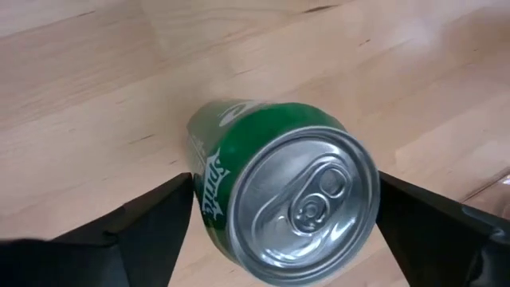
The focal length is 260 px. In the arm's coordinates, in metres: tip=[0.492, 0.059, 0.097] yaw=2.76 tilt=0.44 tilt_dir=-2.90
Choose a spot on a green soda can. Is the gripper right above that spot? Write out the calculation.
Green soda can: at (271, 191)
Where the gripper would land: (277, 187)
Error right in the picture ≈ -0.010 m
Error up in the picture ≈ 0.004 m
Picture right, in the arm's axes = (cos(yaw), sin(yaw)) = (cos(2.76), sin(2.76)) = (-0.928, 0.372)
Picture up, in the arm's axes = (-sin(yaw), cos(yaw)) = (-0.372, -0.928)
Move = error right × picture right + error up × picture up = -0.010 × (-0.928, 0.372) + 0.004 × (-0.372, -0.928) = (0.008, -0.007) m
New position = tip + move = (0.492, 0.059) + (0.008, -0.007) = (0.500, 0.052) m
Distance to move = √(0.008² + (-0.007)²) = 0.011 m
Lined up (within 0.02 m)? 0.011 < 0.02, so yes
